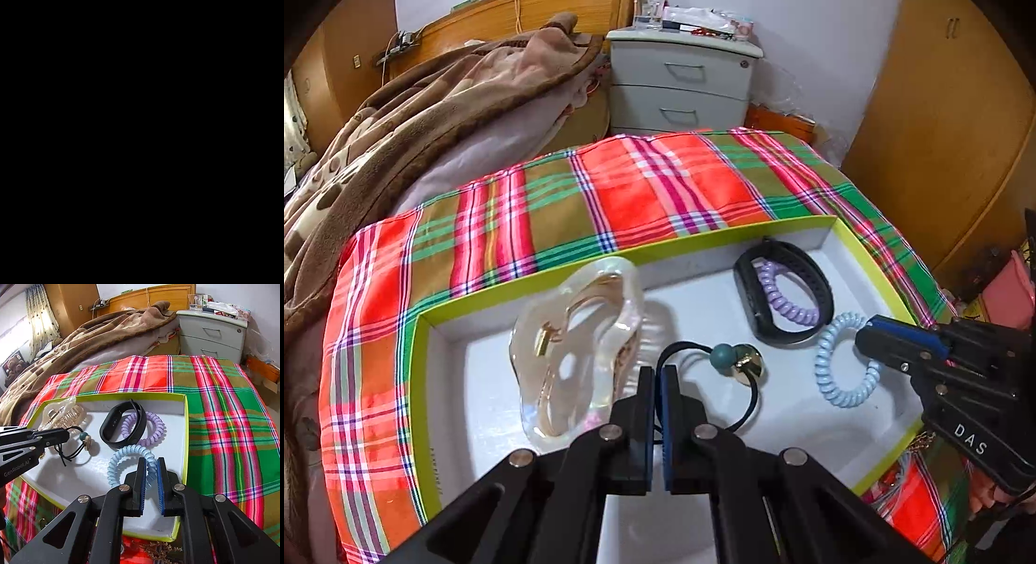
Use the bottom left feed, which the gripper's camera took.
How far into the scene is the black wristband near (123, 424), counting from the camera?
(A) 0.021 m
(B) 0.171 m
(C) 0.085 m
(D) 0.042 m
(B) 0.171 m
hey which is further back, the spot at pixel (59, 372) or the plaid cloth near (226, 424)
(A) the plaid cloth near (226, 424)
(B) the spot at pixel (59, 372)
(B) the spot at pixel (59, 372)
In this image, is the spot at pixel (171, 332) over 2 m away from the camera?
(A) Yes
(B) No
(B) No
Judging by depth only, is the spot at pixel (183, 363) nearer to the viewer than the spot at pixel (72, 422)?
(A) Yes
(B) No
(B) No
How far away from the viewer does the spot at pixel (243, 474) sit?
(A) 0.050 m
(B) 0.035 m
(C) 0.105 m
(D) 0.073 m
(C) 0.105 m
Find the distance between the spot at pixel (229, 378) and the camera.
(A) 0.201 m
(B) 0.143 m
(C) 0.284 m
(A) 0.201 m
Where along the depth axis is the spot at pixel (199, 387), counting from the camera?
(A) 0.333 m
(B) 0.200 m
(B) 0.200 m
